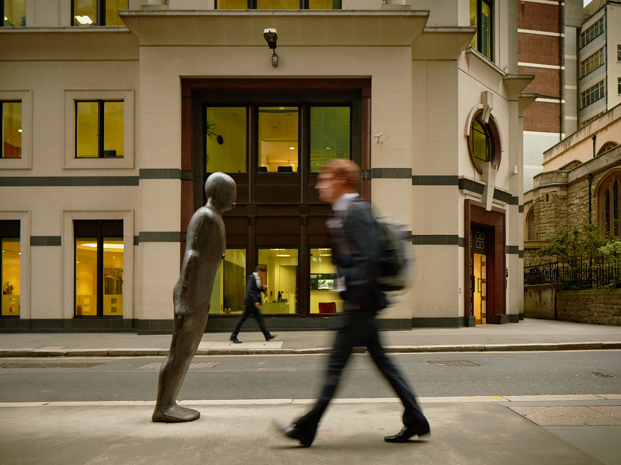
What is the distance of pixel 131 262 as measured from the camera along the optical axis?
640 inches

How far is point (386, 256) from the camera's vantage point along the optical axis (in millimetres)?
3431

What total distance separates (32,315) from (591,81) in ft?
176

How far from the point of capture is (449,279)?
16408 millimetres

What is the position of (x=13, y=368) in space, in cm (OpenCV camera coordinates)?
(-559, 256, 935)

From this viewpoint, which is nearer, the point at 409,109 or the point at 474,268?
the point at 409,109

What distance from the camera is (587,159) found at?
41.5m

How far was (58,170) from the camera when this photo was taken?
16309mm

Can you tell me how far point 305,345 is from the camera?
38.7ft

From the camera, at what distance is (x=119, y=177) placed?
641 inches

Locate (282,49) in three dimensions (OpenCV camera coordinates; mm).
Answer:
(-867, -5680, 15560)

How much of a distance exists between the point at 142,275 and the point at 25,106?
707 centimetres

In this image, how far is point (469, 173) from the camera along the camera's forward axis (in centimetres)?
1759

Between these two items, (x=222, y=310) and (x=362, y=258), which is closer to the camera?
(x=362, y=258)

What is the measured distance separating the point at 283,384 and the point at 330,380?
3.95 m

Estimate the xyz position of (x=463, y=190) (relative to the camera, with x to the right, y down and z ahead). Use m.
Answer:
(5.13, -1.41, 16.92)

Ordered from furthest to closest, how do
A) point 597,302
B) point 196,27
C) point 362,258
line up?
point 597,302 > point 196,27 > point 362,258

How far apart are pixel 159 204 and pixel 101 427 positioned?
38.5 feet

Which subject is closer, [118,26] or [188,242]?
[188,242]

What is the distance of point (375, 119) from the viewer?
15.7 meters

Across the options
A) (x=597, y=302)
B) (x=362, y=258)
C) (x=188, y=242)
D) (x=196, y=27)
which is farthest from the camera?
(x=597, y=302)

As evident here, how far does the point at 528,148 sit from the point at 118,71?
140 feet

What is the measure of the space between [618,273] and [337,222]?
1789 cm
